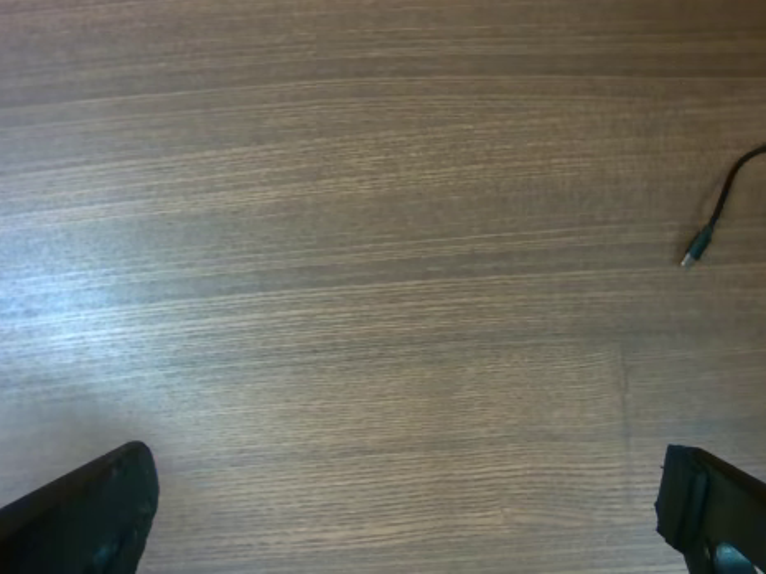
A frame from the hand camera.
[request] Which direction, left or right, aligns the end effector with the small plug?
[reply] Right, as far as I can tell.
[request] Tell me the along-axis distance from the gripper's tips to the small plug.
[reply] 23 centimeters or so.
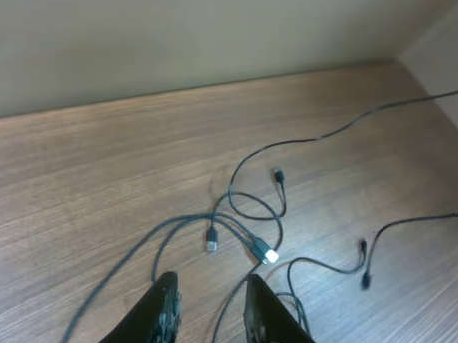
[request] Tell me the along-axis distance from the gripper's tips to the small plug located at 211,233.
[reply] 30 centimeters or so.
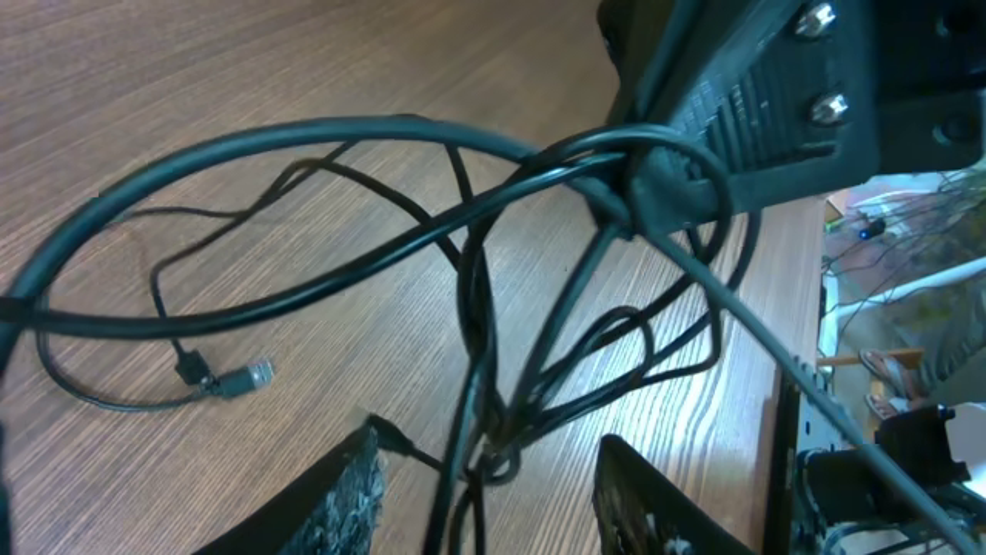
[request] Tell me the along-axis distance from the gripper's tips to the small plug located at 244,380.
[reply] 17 centimeters or so.
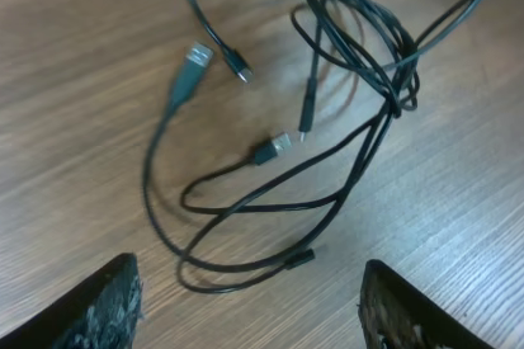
[request] Tell me the along-axis distance from the gripper's tips to the small plug located at 273,147.
[reply] 19 centimeters or so.
